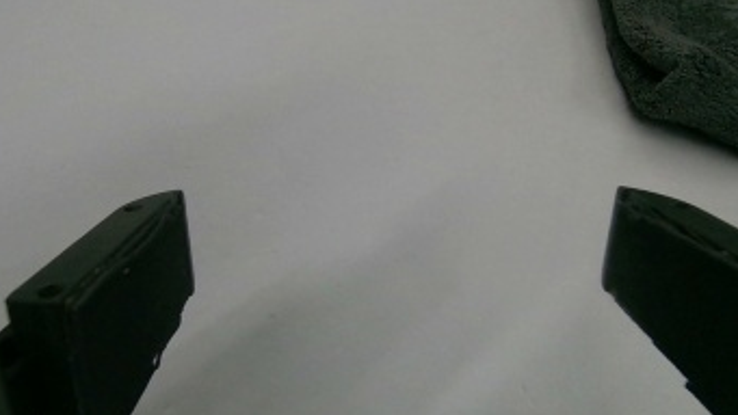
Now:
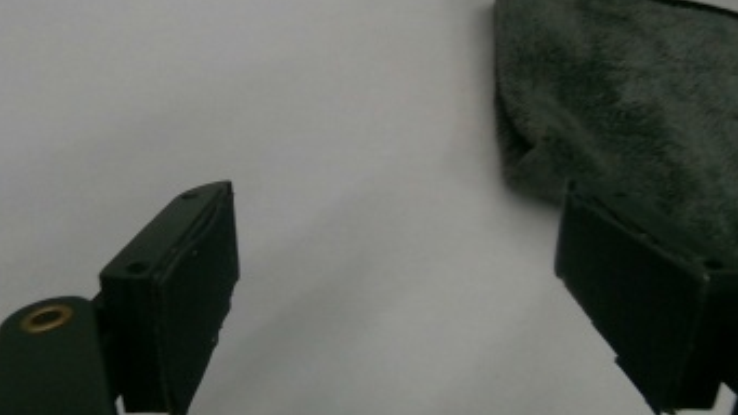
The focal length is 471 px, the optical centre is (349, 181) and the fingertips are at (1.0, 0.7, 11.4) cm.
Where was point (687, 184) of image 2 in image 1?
out of view
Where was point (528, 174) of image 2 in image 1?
[668, 97]
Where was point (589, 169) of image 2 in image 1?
[736, 85]
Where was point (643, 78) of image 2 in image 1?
out of view
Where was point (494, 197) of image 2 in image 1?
[623, 130]
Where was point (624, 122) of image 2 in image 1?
out of view
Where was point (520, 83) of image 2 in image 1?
[643, 20]
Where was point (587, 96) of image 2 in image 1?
[708, 33]
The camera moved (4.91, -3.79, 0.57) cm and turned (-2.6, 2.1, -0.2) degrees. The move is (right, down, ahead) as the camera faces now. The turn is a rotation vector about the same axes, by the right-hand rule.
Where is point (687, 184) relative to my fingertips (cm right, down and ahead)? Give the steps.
In image 1: out of view, so can't triangulate
Estimated depth ~ 18.8 cm
Right of the camera = (x - centre x) * depth / focal length = (687 - 349) * 18.8 / 471 = 13.5 cm
Down from the camera = (y - centre y) * depth / focal length = (184 - 181) * 18.8 / 471 = 0.1 cm
From the fingertips = (right, down, depth) - fingertips = (13.5, 0.1, 18.8) - (1.0, 0.7, 11.4) = (12.5, -0.6, 7.4) cm
Between the fingers? no
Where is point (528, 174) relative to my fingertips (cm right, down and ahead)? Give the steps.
In image 1: (668, 97)
Lens distortion: small
Corrected for the turn = (668, 97) rotated by (2.6, -2.1, 0.2) degrees = (646, 78)
Parallax in x = 646 - 528 = 118 px
Pixels from centre = 646 - 349 = 297 px
Depth = (focal length * move right - pixels from centre * move ahead) / parallax = (471 * 4.91 - 297 * 0.57) / 118 = (2312.61 - 169.29) / 118 = 2143.32 / 118 = 18.2 cm
Right of the camera = (x - centre x) * depth / focal length = (528 - 349) * 18.2 / 471 = 6.9 cm
Down from the camera = (y - centre y) * depth / focal length = (174 - 181) * 18.2 / 471 = -0.3 cm
From the fingertips = (right, down, depth) - fingertips = (6.9, -0.3, 18.2) - (1.0, 0.7, 11.4) = (5.9, -1.0, 6.8) cm
Between the fingers? no
